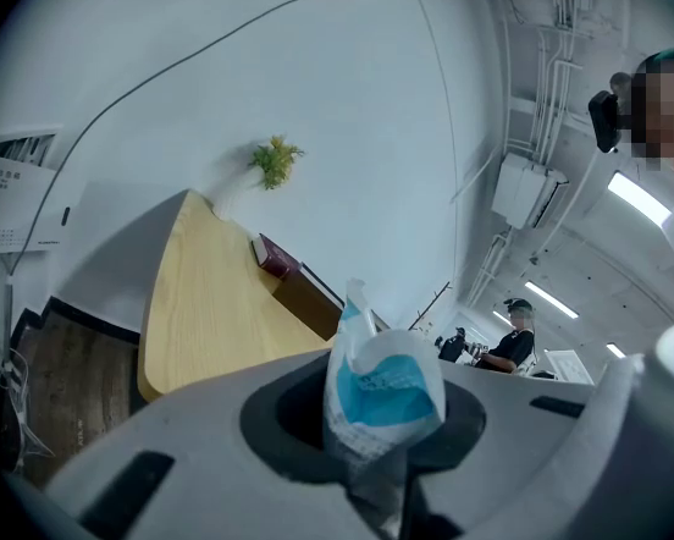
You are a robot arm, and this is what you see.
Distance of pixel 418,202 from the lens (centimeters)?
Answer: That's 120.2 cm.
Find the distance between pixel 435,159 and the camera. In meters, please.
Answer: It's about 1.054 m away.
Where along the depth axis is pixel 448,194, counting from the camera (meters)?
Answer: 1.409 m, roughly.
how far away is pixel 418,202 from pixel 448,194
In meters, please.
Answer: Just about 0.506 m.
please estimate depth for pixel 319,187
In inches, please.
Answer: It's roughly 29.3 in from the lens.
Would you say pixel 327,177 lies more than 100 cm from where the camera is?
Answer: Nope
